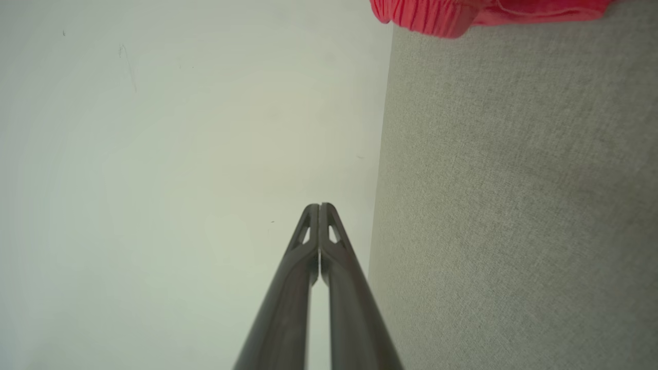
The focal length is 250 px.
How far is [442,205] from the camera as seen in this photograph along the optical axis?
249mm

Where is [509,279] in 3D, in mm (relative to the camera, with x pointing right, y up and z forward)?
(126, -52, 172)

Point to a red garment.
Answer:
(462, 12)

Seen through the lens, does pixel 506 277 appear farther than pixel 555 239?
Yes

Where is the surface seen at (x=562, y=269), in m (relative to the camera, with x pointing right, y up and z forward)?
(0.131, -0.036, 0.136)

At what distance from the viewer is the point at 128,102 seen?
43.0cm

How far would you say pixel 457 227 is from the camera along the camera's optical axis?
0.227 m

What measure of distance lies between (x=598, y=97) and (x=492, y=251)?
0.113 metres

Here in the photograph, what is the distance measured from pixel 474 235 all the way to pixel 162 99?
51.1 cm

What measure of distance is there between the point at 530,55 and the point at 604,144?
2.82 inches

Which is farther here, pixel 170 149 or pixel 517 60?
pixel 170 149

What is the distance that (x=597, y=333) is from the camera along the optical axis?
119 mm

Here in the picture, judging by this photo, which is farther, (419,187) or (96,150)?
(96,150)

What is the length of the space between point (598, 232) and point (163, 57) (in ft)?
1.858

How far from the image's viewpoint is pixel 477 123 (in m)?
0.195

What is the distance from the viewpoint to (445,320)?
9.83 inches

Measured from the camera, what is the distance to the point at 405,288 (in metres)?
0.345

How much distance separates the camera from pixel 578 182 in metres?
0.125
